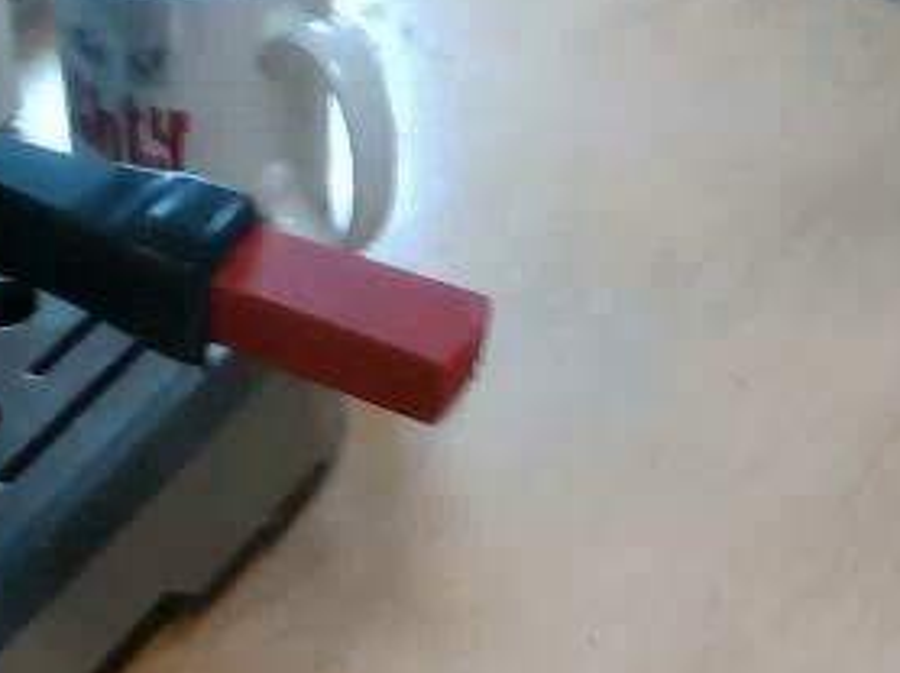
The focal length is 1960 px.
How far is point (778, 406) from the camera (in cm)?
53.8
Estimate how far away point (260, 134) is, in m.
0.56
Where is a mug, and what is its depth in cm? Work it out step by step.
Pixel: (208, 50)
Opposite edges: (67, 78), (368, 35)
Size in the image = √((368 − 67)² + (78 − 35)²) = 304 px
Real size ≈ 8.9 cm
Depth = focal length × real size / size in the image = 1960 × 8.9 / 304 = 57.4 cm
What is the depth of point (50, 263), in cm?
35.1
